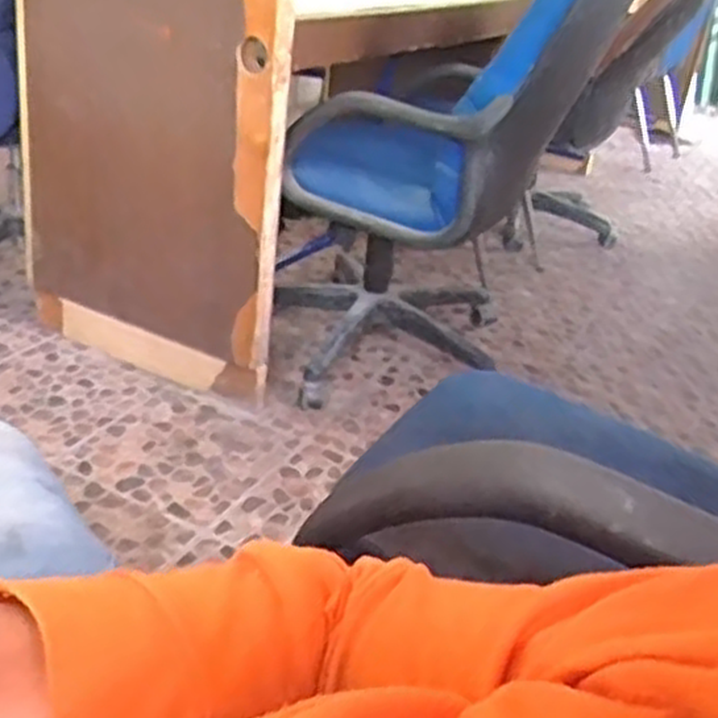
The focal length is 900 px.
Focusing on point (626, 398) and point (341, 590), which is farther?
point (626, 398)

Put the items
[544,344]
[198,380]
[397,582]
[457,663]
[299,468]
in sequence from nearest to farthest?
[457,663] < [397,582] < [299,468] < [198,380] < [544,344]

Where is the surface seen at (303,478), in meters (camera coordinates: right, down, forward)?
(-0.097, 0.209, 1.601)

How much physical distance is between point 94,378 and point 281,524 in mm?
572

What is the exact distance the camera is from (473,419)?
98.9cm

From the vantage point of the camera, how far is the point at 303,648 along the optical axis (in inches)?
14.18

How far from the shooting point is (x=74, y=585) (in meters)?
0.326

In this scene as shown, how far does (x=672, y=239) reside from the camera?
2.805 metres

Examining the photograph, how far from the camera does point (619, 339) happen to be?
219.9 centimetres

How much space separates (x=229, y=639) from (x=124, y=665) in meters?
0.045

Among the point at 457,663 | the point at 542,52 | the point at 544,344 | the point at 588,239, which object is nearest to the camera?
the point at 457,663

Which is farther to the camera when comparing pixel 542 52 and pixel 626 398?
pixel 626 398

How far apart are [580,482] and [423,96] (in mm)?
1556

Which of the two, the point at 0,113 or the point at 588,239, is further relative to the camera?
the point at 588,239

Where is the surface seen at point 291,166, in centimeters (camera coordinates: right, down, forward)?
(-12.5, -36.0, 166.0)

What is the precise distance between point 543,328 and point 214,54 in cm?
109.2

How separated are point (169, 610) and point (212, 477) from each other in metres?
1.263

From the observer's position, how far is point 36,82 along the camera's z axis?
1.721 meters

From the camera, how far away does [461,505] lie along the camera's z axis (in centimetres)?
56.0

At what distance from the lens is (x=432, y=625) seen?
33.2 centimetres

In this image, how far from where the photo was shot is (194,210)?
1.644 metres

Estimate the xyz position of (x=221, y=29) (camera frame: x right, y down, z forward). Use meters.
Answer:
(-0.228, -0.548, 1.461)

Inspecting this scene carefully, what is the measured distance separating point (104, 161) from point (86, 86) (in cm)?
14.4
